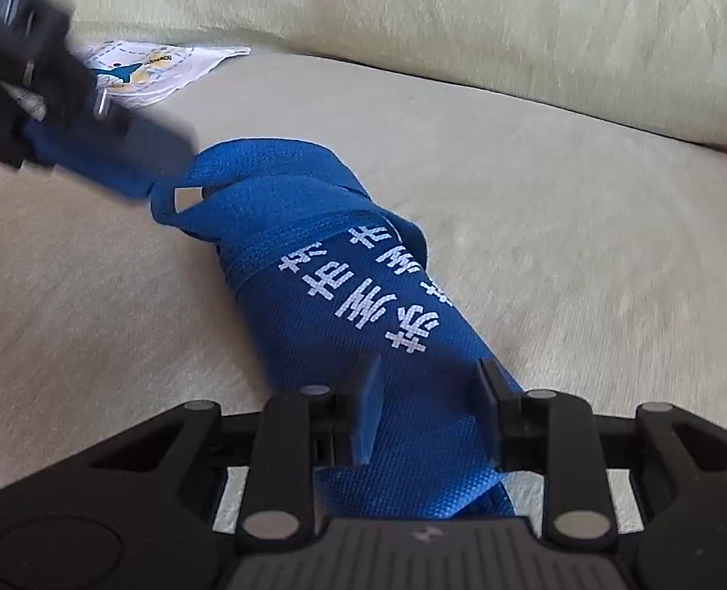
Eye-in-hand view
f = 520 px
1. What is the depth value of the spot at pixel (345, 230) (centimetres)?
roughly 20.0 centimetres
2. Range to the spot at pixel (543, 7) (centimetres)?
roughly 43.8 centimetres
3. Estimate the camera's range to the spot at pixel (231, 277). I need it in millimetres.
roughly 208 millimetres
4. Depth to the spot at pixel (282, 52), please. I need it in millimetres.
roughly 623 millimetres
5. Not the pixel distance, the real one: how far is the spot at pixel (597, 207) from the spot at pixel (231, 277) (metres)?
roughly 0.237 metres
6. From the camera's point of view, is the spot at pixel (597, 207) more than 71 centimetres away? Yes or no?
no
